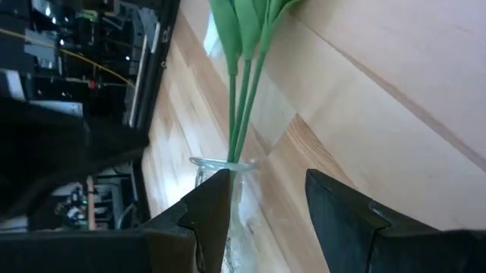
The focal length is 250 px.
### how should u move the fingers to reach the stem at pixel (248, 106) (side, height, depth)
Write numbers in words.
left by one centimetre / up by two centimetres / forward by seven centimetres

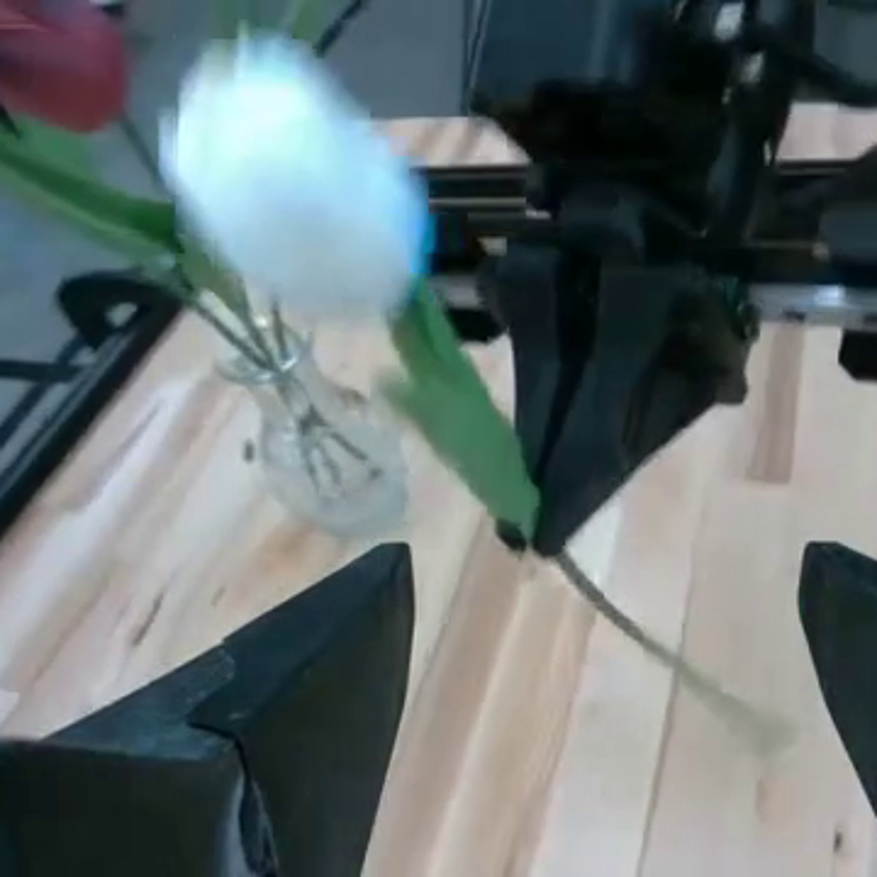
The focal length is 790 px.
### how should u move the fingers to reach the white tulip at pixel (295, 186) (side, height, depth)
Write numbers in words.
left by five centimetres / up by five centimetres / forward by three centimetres

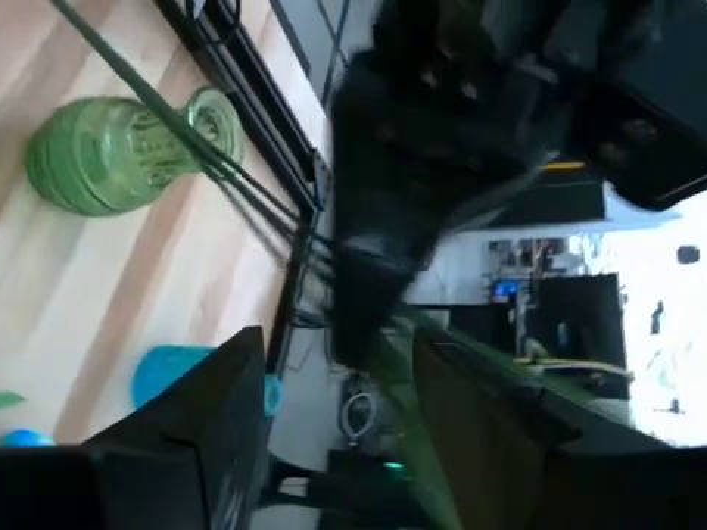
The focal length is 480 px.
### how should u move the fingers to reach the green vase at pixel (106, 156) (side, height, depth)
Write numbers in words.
left by twelve centimetres / up by two centimetres / forward by seventeen centimetres

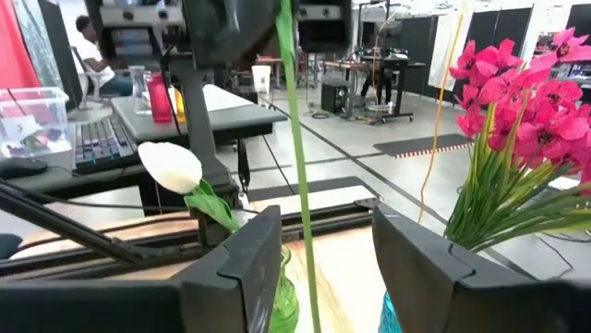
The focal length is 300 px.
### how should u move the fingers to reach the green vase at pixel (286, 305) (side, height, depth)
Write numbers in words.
left by three centimetres / down by twenty-three centimetres / forward by nineteen centimetres

